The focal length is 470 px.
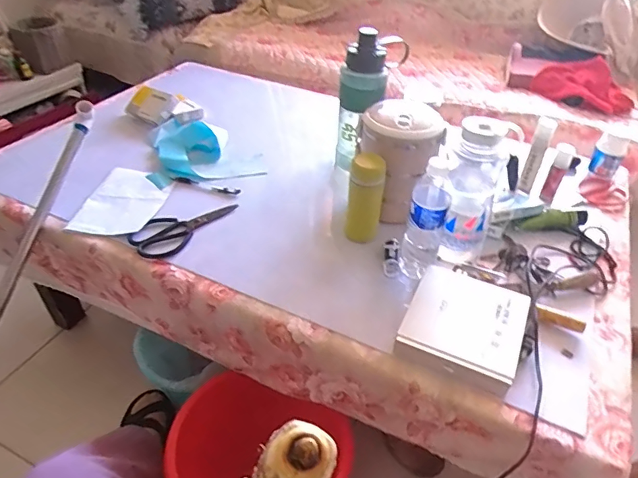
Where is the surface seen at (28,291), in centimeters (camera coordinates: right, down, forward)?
(-70.3, 12.7, 115.4)

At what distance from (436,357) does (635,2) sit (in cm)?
169.3

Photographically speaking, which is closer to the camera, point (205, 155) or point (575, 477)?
point (575, 477)

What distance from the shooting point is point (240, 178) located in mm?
1034

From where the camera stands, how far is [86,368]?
125.2 centimetres

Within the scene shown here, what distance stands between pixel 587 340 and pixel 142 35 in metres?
2.100

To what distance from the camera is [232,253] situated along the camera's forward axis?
0.919 metres

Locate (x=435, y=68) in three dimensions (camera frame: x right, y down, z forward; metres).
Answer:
(0.413, -0.605, 1.652)

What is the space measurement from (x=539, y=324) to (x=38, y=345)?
1.243 metres

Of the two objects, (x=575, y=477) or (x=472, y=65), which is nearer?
(x=575, y=477)

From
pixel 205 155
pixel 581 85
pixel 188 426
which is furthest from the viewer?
pixel 581 85

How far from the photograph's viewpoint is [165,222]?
2.895 feet

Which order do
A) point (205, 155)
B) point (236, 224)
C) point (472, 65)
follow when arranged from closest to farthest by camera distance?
point (236, 224) < point (205, 155) < point (472, 65)

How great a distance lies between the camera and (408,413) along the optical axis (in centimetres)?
67.0

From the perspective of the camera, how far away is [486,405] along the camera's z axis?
61.7 cm

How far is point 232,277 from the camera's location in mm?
926

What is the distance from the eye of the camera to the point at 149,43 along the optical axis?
207.9 centimetres

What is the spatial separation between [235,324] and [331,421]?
0.241 metres

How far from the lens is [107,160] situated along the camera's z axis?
106.2 cm

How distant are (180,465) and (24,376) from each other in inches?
26.63

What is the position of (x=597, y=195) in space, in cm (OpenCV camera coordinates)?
(60.3, -9.3, 99.8)

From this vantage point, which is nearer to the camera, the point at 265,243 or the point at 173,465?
the point at 173,465

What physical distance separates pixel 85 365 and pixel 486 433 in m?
1.049
